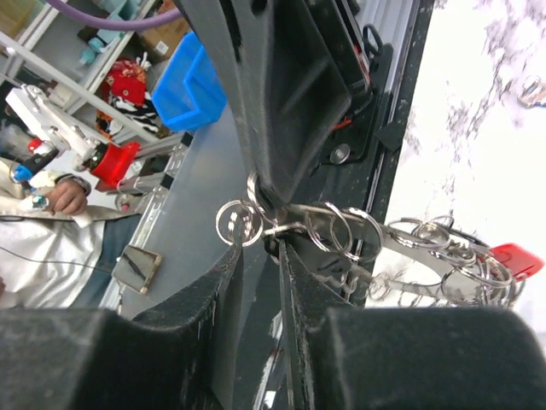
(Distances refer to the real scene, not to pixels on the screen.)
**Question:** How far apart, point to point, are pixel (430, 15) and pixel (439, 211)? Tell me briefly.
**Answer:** As the crow flies, pixel (430, 15) to pixel (439, 211) is 31.0 centimeters.

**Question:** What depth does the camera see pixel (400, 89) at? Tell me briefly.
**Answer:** Along the camera's viewing axis, pixel (400, 89) is 43.6 centimeters out.

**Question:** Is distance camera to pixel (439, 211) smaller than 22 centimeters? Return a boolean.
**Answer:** False

